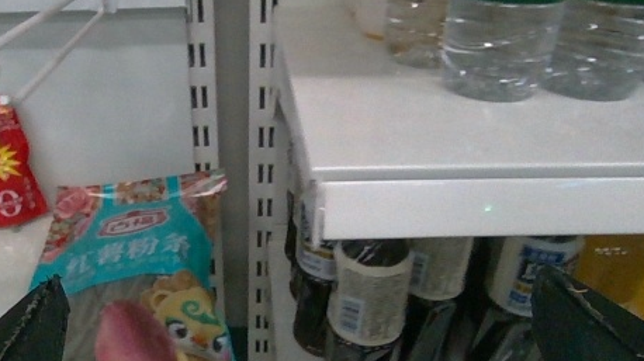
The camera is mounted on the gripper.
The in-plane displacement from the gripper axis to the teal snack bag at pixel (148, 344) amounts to 8 centimetres to the left and 27 centimetres down.
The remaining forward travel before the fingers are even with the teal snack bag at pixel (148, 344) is 24 centimetres.
